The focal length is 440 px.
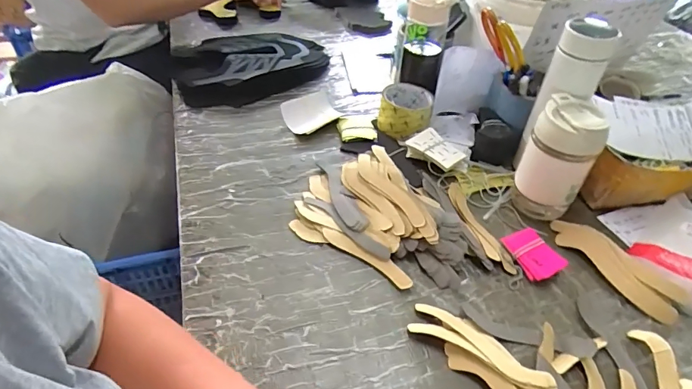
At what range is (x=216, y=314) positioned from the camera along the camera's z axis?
1.578 feet

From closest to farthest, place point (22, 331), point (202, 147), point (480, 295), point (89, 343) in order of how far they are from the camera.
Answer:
1. point (22, 331)
2. point (89, 343)
3. point (480, 295)
4. point (202, 147)

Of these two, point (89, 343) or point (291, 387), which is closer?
point (89, 343)

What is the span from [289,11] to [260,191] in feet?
2.374

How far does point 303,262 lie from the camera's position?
1.769 feet

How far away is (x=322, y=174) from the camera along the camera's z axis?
65.5 centimetres

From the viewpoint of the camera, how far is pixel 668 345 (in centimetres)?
45.7

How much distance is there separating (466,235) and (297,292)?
0.220 m

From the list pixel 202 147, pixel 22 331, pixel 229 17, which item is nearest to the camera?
pixel 22 331

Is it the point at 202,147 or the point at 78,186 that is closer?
the point at 202,147

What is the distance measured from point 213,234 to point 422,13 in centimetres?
46.4

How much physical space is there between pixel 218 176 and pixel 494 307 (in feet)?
1.395

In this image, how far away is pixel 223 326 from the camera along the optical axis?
470 mm

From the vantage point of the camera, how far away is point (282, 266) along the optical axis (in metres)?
0.533

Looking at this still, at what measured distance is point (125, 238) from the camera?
0.873 m

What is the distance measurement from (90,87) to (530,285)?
2.498 feet

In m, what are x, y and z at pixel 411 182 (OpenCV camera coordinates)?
(0.097, -0.018, 0.646)

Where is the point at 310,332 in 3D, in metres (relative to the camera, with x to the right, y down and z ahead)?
(-0.038, 0.149, 0.470)

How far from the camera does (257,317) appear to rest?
0.479m

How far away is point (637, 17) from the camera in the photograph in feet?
2.330

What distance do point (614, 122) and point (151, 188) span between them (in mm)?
828

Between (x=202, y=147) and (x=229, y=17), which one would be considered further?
(x=229, y=17)

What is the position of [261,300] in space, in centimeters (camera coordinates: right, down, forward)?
(-9.6, 12.0, 49.8)
